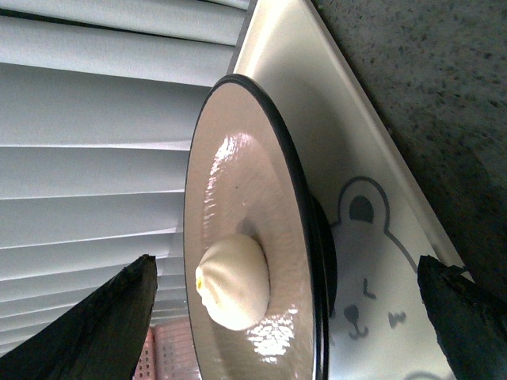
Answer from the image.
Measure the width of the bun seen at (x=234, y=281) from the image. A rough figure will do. ~4 cm
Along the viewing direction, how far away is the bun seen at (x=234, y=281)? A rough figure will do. ~18 cm
